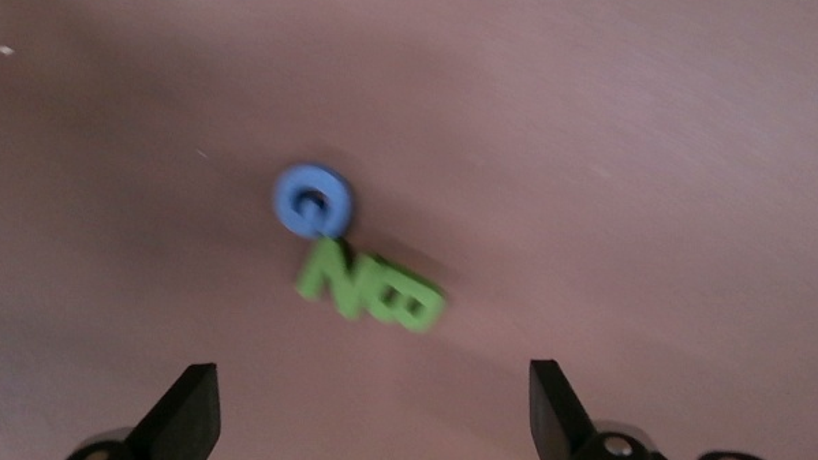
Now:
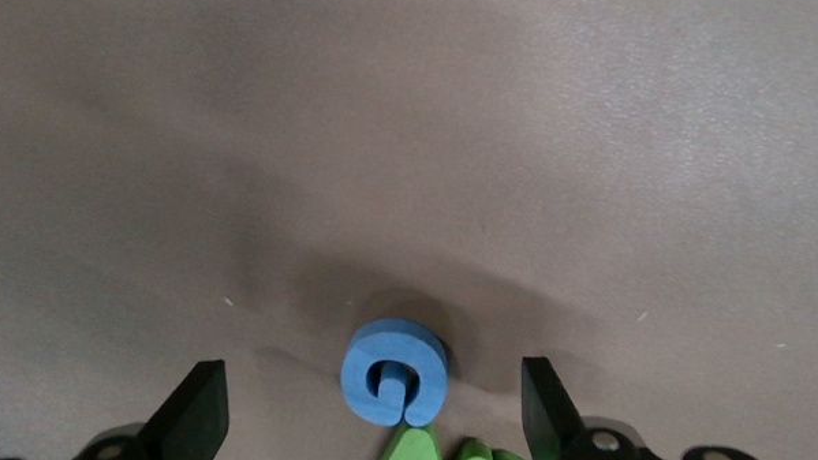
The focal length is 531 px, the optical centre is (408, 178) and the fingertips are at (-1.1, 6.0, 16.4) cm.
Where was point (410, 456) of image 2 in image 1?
[323, 258]
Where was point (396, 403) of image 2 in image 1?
[313, 219]
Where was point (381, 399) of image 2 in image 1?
[301, 215]
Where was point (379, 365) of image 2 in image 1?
[303, 195]
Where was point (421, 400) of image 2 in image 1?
[331, 219]
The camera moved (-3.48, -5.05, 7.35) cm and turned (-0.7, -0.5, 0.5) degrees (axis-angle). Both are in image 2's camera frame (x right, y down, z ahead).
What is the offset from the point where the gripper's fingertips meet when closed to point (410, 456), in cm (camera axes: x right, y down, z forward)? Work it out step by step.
Same point in image 1: (323, 258)
Lens distortion: small
Corrected for the turn = (323, 258) rotated by (0.7, 0.5, -0.5) degrees = (329, 252)
Disparity in y = 252 − 456 = -204 px
Pixels from centre = 252 − 178 = 74 px
Depth = (focal length × move down − pixels from centre × move ahead) ÷ disparity = (531 × (-5.05) − 74 × 7.35) ÷ (-204) = (-2681.55 − 543.9) ÷ (-204) = -3225.45 ÷ (-204) = 15.8 cm
Right of the camera = (x − centre x) × depth ÷ focal length = (410 − 408) × 15.8 ÷ 531 = 0.1 cm
Down from the camera = (y − centre y) × depth ÷ focal length = (456 − 178) × 15.8 ÷ 531 = 8.3 cm
From the fingertips = (right, down, depth) − fingertips = (0.1, 8.3, 15.8) − (-1.1, 6.0, 16.4) = (1.2, 2.3, -0.6) cm
Would the fingertips close on that exact spot? no
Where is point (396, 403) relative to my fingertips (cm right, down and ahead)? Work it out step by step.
Same point in image 1: (313, 219)
Lens distortion: small
Corrected for the turn = (313, 219) rotated by (0.7, 0.5, -0.5) degrees = (318, 213)
Disparity in y = 213 − 403 = -190 px
Pixels from centre = 213 − 178 = 35 px
Depth = (focal length × move down − pixels from centre × move ahead) ÷ disparity = (531 × (-5.05) − 35 × 7.35) ÷ (-190) = (-2681.55 − 257.25) ÷ (-190) = -2938.8 ÷ (-190) = 15.5 cm
Right of the camera = (x − centre x) × depth ÷ focal length = (396 − 408) × 15.5 ÷ 531 = -0.4 cm
Down from the camera = (y − centre y) × depth ÷ focal length = (403 − 178) × 15.5 ÷ 531 = 6.6 cm
From the fingertips = (right, down, depth) − fingertips = (-0.4, 6.6, 15.5) − (-1.1, 6.0, 16.4) = (0.7, 0.6, -0.9) cm
Would the fingertips close on that exact spot? yes
